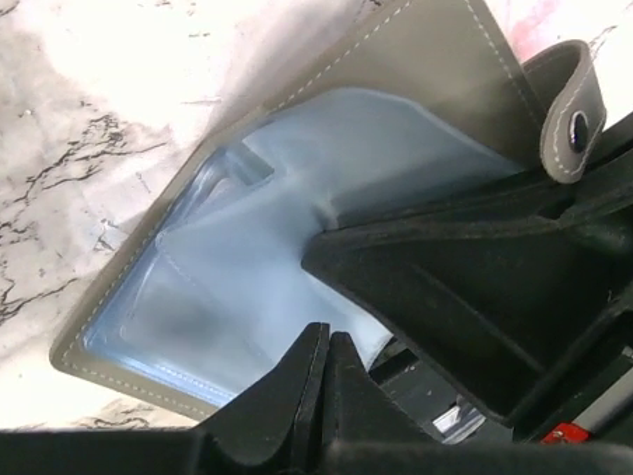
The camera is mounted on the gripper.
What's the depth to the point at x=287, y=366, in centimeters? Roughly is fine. 11 centimeters
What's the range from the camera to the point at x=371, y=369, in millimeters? 249 millimeters
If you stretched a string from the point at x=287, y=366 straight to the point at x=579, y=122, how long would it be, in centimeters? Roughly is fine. 9 centimeters
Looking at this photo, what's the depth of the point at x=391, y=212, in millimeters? 166 millimeters
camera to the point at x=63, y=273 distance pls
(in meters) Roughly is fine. 0.16 meters
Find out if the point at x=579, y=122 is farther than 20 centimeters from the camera no
